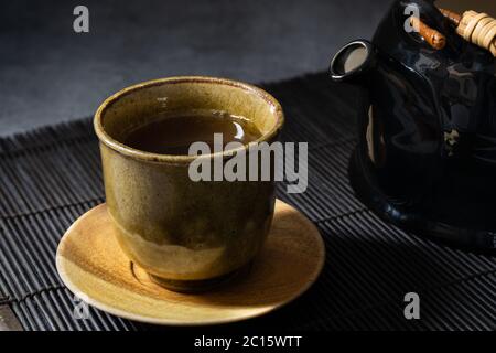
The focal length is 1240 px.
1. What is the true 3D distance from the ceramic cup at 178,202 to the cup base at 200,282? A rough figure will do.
~0.05 meters
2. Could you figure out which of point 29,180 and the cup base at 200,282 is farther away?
Point 29,180
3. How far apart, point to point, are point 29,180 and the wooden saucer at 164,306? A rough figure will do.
~0.17 meters
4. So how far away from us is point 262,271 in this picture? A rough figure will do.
~0.57 meters
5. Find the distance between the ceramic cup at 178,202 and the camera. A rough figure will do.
~0.53 meters
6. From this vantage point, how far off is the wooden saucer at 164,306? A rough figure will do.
~0.54 meters
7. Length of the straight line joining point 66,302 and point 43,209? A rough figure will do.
~0.09 meters
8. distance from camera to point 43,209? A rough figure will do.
~0.66 meters
